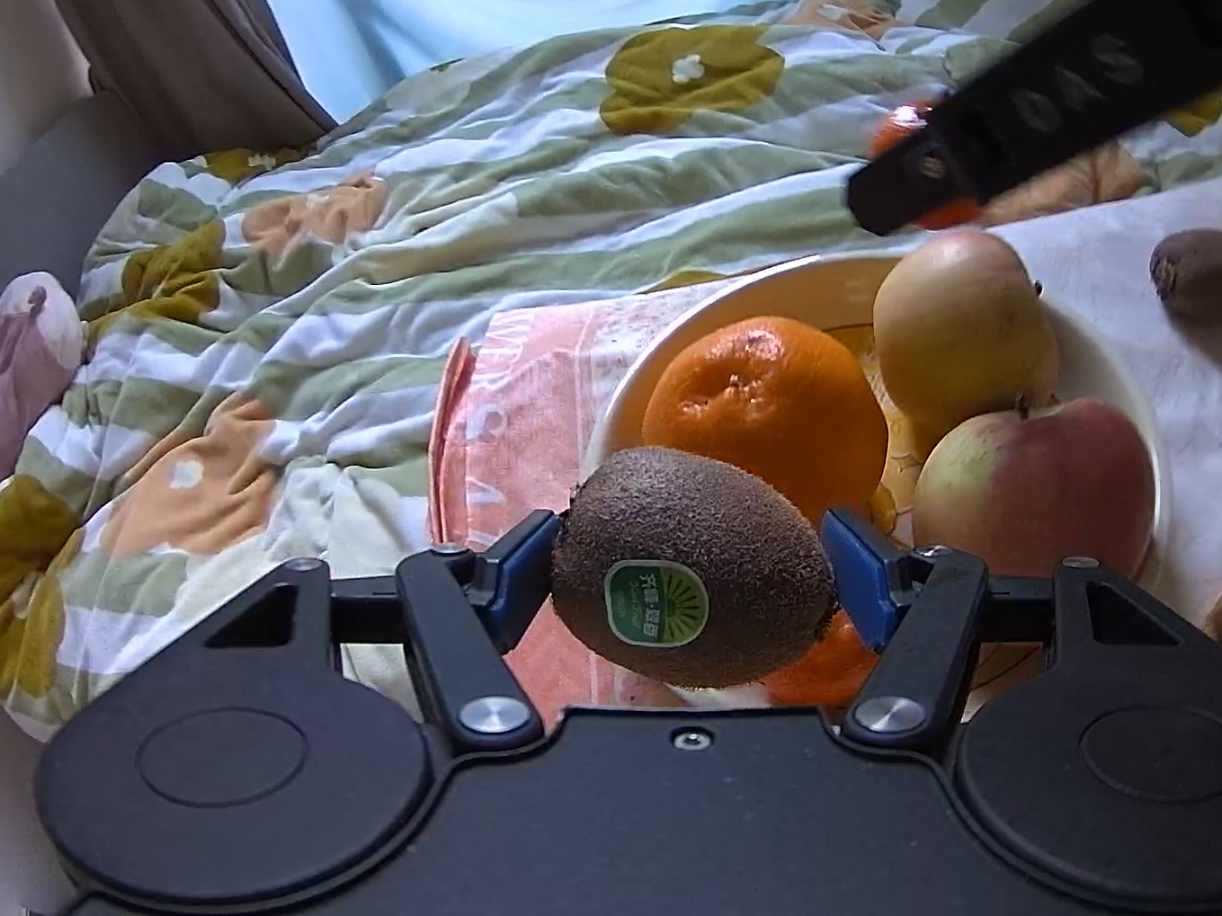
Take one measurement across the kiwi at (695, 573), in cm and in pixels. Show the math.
True size ~ 5.6 cm
Endpoints: (564, 521), (824, 625)
Size in pixels = sqrt((824 - 564)**2 + (625 - 521)**2) = 280 px
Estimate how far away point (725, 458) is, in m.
0.19
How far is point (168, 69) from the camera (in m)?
0.99
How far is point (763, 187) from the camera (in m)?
0.68
